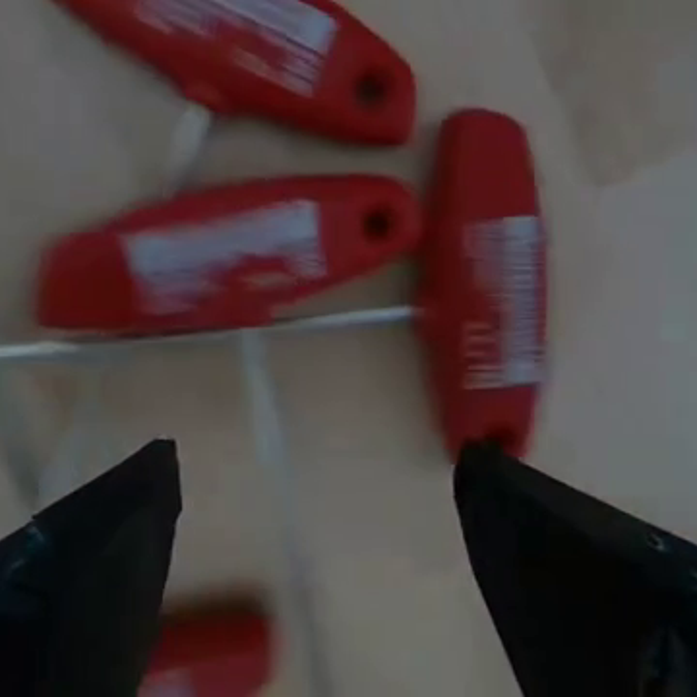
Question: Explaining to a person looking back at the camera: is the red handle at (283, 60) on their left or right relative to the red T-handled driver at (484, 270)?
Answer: right

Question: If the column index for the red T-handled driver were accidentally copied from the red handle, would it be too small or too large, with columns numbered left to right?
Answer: too small

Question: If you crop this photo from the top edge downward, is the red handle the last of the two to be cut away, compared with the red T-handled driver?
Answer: no

